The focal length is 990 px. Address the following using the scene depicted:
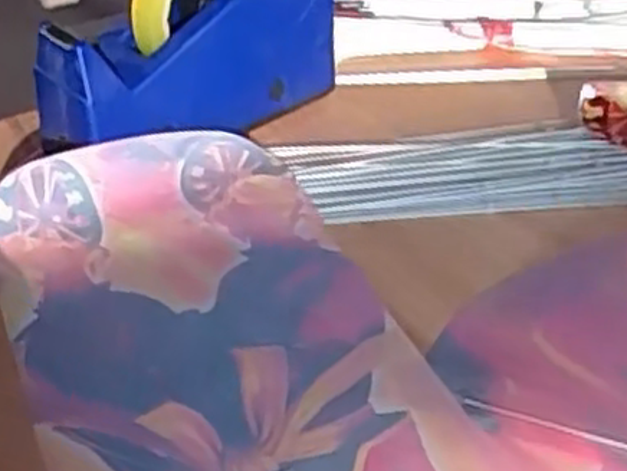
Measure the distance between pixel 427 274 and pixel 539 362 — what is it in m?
0.089

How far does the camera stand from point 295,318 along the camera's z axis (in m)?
0.528

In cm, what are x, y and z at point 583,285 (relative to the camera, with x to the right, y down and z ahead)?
(14.7, 2.7, 55.1)

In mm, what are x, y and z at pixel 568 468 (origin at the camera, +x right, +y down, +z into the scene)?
(115, 106, 450)

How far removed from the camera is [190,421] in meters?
0.471

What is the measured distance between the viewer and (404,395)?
1.604 ft

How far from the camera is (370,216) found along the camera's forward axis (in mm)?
610

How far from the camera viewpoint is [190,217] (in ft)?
1.962

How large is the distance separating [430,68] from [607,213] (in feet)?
0.672

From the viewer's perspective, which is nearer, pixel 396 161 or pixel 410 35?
pixel 396 161

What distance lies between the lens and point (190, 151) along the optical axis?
0.630m

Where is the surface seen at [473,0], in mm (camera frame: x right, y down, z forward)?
(125, -184, 804)

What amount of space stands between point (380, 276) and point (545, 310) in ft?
0.299

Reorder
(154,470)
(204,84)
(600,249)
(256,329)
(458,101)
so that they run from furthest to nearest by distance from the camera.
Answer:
(458,101) → (204,84) → (600,249) → (256,329) → (154,470)

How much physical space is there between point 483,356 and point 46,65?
31.4cm

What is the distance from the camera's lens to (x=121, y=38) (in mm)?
621

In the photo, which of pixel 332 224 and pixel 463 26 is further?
pixel 463 26

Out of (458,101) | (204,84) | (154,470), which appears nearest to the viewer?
(154,470)

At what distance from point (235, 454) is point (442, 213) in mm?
231

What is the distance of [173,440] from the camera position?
0.462m

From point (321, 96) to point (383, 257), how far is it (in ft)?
0.578

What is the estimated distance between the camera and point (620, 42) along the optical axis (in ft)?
2.567

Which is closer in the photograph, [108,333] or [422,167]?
[108,333]
